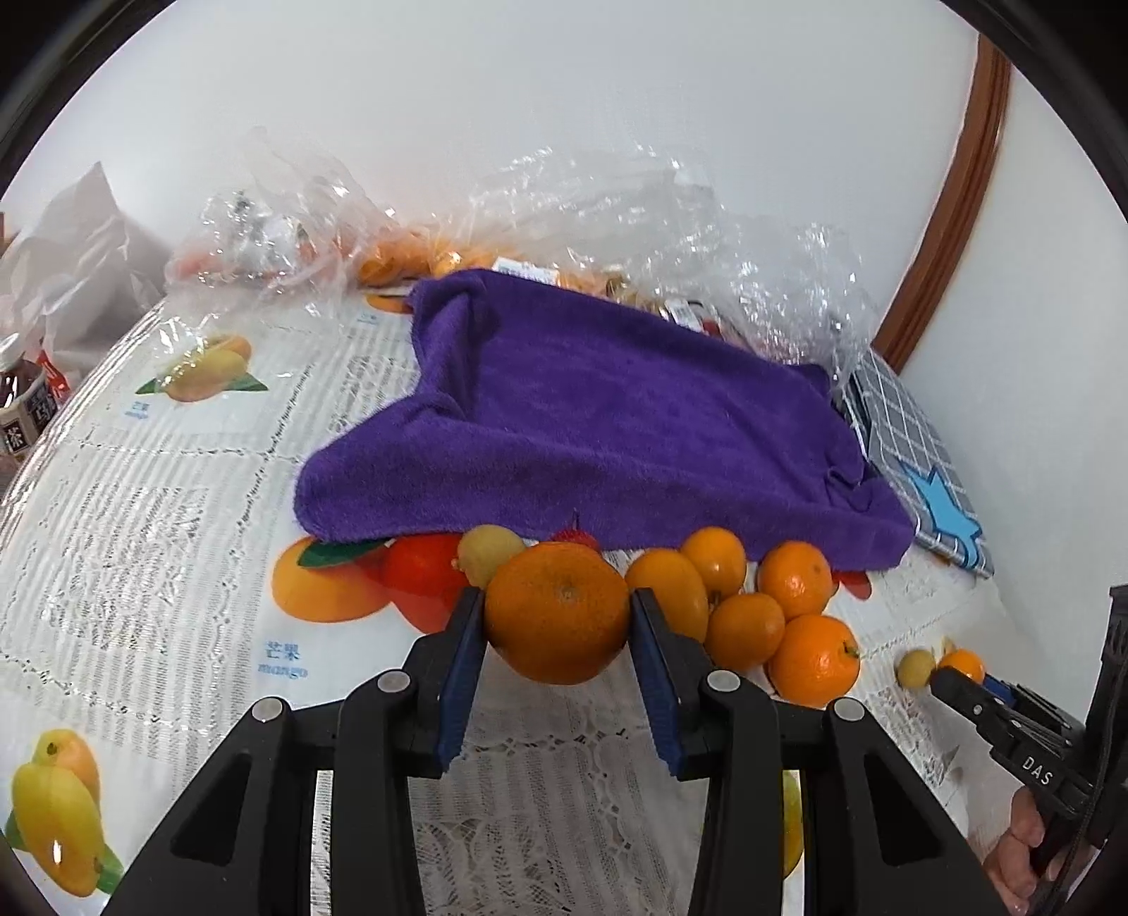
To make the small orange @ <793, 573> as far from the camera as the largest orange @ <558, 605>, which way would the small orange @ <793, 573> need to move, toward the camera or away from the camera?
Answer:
toward the camera
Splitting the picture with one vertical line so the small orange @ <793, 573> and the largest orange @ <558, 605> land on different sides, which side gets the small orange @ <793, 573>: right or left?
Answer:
right
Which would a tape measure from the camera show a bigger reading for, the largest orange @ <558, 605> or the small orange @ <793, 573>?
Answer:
the small orange
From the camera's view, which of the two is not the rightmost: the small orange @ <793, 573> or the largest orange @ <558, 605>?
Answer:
the largest orange
